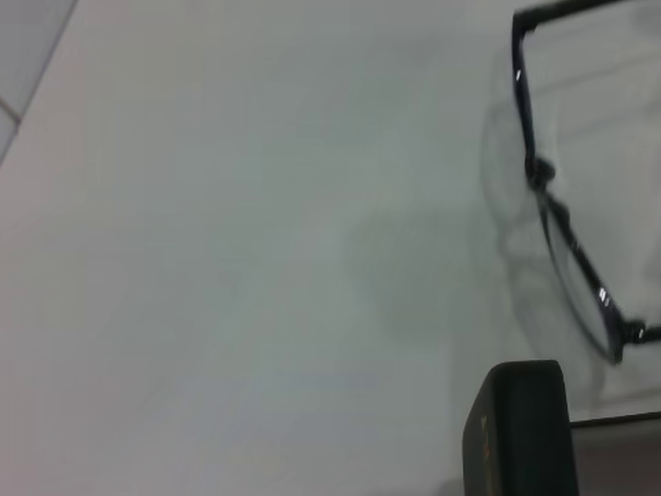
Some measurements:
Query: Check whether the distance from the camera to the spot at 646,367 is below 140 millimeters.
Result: No
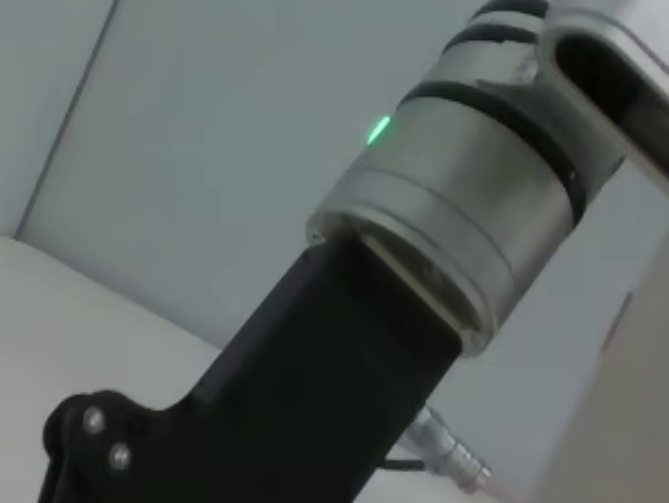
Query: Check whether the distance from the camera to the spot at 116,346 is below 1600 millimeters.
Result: Yes
